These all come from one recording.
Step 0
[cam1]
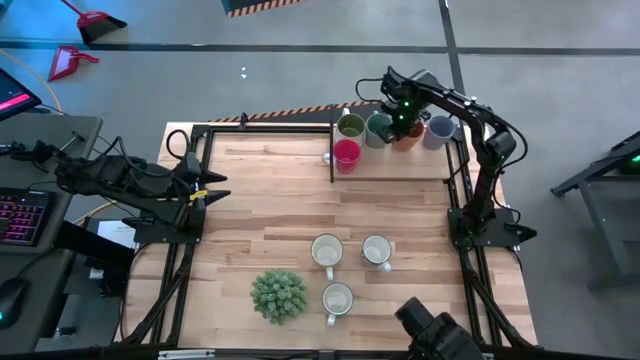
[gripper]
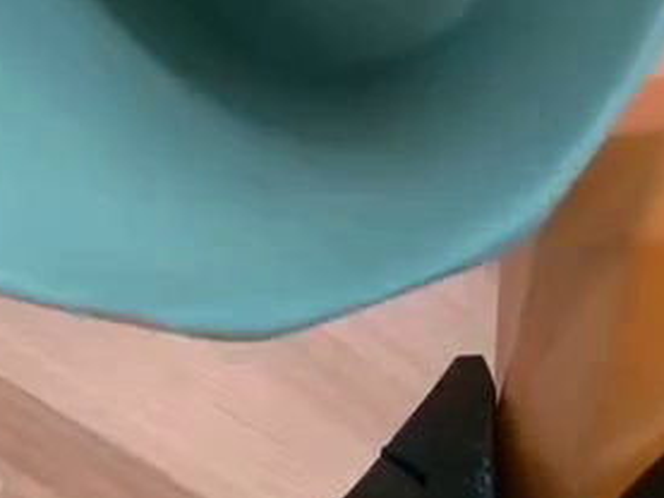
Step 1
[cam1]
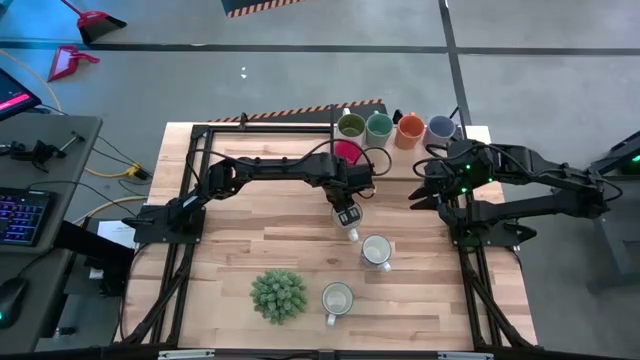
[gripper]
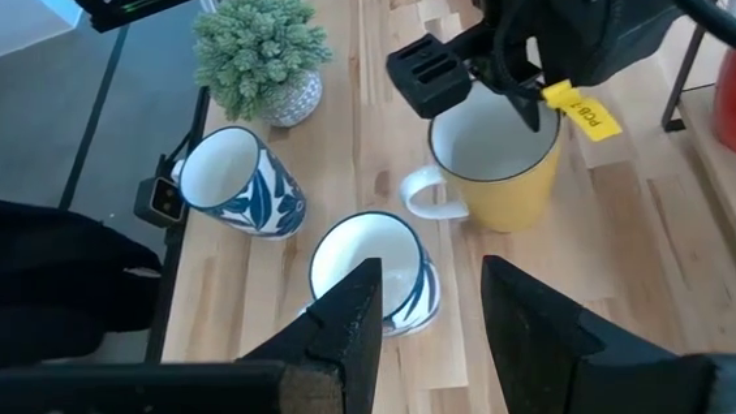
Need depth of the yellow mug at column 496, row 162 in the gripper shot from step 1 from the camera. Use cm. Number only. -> 31.0
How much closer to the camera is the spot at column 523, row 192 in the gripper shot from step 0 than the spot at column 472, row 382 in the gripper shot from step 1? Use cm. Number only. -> 27.1
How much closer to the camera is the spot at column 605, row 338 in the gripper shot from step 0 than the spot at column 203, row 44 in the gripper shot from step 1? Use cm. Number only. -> 36.1
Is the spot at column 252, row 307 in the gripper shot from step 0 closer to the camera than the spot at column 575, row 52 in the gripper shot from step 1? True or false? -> True.
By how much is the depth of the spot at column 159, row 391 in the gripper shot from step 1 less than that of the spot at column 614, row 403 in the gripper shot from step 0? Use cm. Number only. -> 3.1
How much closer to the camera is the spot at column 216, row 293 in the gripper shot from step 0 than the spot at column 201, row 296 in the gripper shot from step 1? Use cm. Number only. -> 39.0
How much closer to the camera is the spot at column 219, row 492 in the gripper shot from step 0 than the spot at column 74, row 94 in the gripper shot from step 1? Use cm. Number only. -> 226.5
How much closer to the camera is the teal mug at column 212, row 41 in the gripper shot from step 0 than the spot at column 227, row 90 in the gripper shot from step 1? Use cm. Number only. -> 30.1
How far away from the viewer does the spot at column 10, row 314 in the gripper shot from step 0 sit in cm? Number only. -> 25.5
